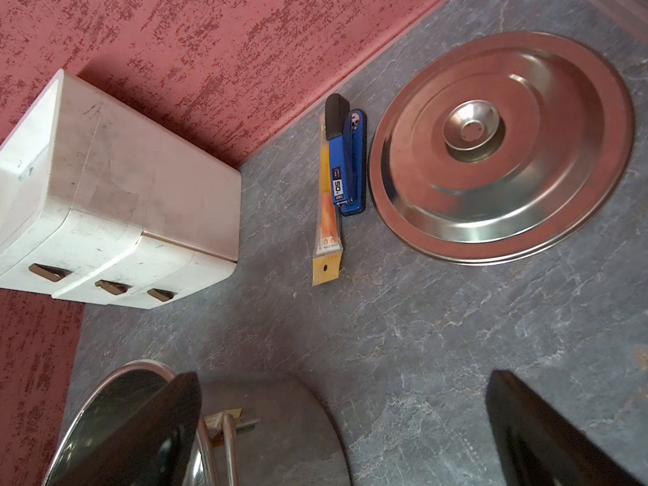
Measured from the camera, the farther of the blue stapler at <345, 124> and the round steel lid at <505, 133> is the blue stapler.
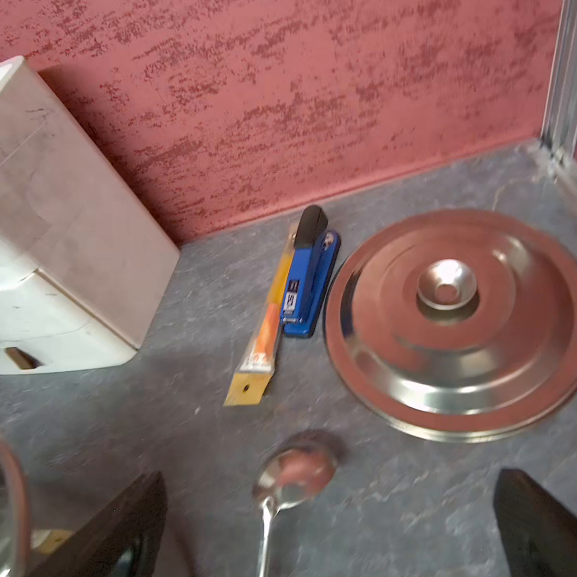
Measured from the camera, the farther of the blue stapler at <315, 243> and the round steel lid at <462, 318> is the blue stapler.
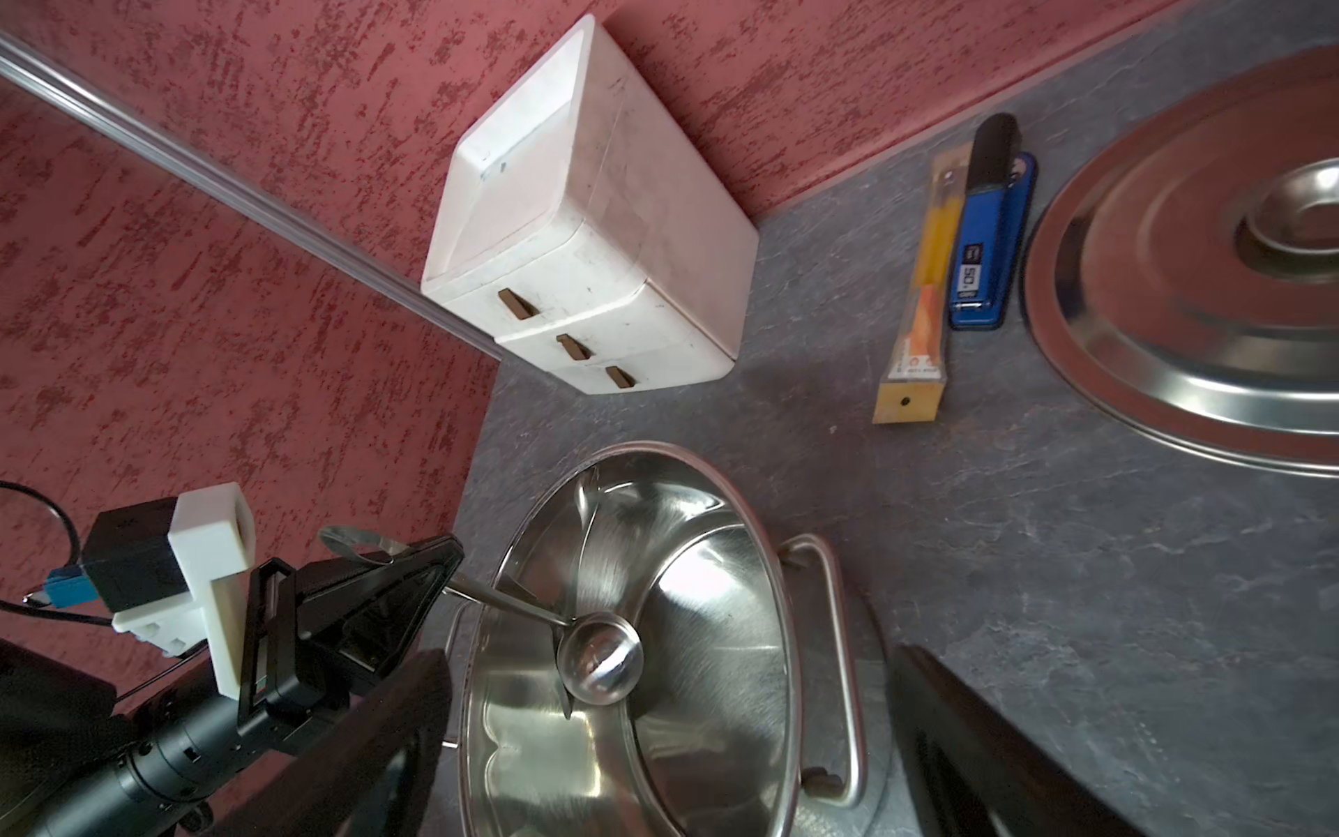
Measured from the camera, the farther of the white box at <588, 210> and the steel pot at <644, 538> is the steel pot.
